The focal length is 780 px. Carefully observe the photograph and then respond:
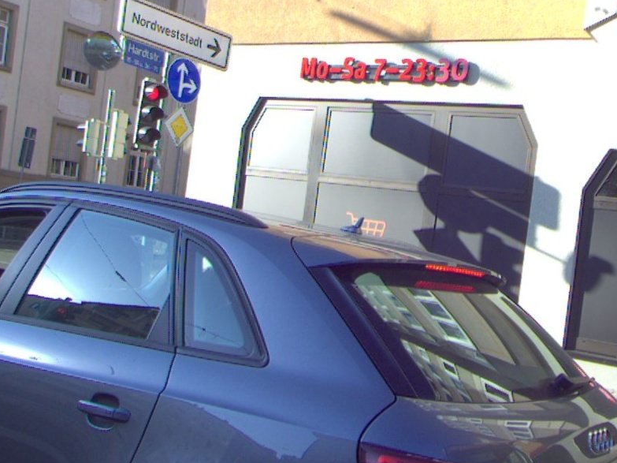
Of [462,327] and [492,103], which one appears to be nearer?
[462,327]

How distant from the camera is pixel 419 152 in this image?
34.9 feet

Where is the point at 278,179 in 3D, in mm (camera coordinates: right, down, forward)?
(-422, -767, 12143)

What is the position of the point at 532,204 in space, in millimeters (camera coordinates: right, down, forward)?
(2815, -325, 9492)

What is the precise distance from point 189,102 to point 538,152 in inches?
188

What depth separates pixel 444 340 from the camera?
2.64 meters

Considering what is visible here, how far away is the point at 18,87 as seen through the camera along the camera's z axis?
28.8 m

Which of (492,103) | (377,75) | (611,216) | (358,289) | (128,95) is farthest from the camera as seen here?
(128,95)

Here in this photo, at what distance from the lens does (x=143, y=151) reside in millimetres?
33513

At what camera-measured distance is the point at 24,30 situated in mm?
28799

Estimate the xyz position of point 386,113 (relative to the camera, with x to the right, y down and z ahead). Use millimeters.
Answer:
(1127, -1607, 11027)

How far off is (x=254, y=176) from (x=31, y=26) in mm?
19556

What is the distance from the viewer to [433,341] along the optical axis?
115 inches

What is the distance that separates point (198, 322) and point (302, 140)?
804 centimetres

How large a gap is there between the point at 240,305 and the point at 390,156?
7817 millimetres

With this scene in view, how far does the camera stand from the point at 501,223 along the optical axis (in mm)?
9830

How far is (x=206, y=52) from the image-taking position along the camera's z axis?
11.2 m

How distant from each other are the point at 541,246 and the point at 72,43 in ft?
81.7

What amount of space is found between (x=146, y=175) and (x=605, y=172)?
26866mm

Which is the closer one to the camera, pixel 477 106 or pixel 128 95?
pixel 477 106

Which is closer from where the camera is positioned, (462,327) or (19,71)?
(462,327)

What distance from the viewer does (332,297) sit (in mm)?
2128

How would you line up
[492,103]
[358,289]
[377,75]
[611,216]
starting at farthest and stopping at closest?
[377,75] > [492,103] > [611,216] > [358,289]
